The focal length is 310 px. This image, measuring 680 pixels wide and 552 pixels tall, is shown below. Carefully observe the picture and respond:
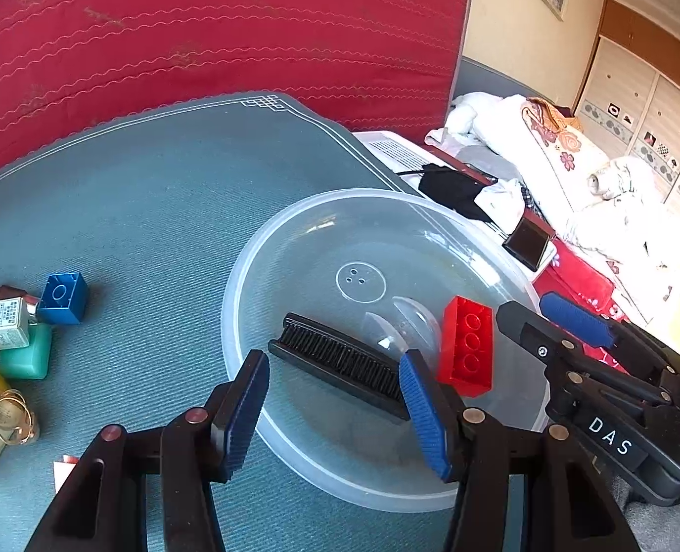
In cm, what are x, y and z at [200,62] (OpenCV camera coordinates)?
(-26.5, -41.4, 43.0)

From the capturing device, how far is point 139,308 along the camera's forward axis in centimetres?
17.3

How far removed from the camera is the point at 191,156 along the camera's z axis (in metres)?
0.30

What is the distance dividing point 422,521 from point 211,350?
160 mm

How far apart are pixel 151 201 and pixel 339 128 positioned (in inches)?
11.00

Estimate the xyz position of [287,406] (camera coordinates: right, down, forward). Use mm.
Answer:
(-29, 73, 157)

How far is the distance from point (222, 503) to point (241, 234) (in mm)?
193

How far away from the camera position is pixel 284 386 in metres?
0.16

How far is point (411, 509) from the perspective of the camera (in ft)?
0.34

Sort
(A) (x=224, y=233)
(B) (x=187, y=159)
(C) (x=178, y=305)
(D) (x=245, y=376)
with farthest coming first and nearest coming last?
(B) (x=187, y=159) → (A) (x=224, y=233) → (C) (x=178, y=305) → (D) (x=245, y=376)

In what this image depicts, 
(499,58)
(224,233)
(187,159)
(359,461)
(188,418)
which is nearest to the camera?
(188,418)

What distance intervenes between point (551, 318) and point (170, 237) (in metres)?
0.29

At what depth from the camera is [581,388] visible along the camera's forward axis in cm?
7.9

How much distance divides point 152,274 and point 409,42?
91.3cm

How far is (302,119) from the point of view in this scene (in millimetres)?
418

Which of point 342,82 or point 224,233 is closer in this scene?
point 224,233

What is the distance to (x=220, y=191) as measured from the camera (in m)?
0.27

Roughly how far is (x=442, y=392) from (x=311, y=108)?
0.73 m

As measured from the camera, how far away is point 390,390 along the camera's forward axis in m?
0.16

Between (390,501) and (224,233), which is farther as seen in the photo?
(224,233)

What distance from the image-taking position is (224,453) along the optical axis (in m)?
0.06

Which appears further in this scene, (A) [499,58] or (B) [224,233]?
(A) [499,58]

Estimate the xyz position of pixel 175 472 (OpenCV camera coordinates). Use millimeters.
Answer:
(-37, 44, 50)
